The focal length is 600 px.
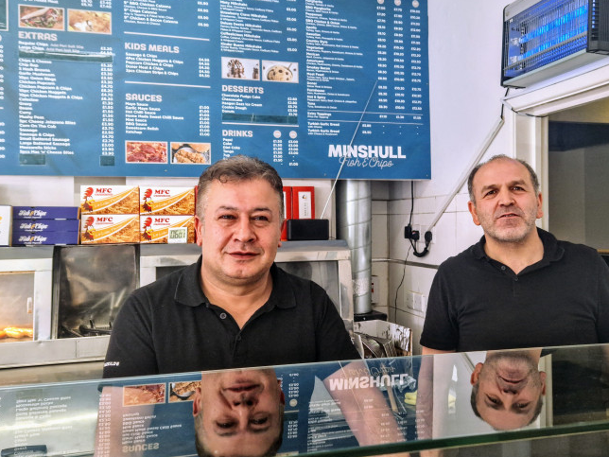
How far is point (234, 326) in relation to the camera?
61.4 inches

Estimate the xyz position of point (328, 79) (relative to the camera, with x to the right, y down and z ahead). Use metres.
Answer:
(0.14, -0.84, 3.34)

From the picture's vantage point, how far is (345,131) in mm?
3355

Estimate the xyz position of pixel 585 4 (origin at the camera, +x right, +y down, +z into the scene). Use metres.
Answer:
(1.02, -0.81, 2.07)

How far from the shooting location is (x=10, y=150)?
2.94 metres

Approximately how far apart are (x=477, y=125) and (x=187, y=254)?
1.57m

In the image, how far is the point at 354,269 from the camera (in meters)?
3.42

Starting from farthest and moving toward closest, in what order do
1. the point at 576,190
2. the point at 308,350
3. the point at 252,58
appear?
the point at 252,58 → the point at 576,190 → the point at 308,350

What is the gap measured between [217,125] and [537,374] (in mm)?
2500

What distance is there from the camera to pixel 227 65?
320 centimetres

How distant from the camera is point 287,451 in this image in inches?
27.8

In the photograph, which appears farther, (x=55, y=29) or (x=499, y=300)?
(x=55, y=29)

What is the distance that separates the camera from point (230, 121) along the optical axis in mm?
3212

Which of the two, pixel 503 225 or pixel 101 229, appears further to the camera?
pixel 101 229

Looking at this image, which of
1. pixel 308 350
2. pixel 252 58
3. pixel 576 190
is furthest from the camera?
pixel 252 58

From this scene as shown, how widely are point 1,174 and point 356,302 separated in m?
1.93

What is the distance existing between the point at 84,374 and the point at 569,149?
7.93 feet

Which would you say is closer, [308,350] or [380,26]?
[308,350]

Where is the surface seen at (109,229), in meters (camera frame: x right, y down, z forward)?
(-0.93, 0.00, 2.92)

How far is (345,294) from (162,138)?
1.24 metres

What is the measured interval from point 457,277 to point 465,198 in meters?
1.12

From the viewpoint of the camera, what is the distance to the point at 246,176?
157 centimetres

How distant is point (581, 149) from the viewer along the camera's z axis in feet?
8.51
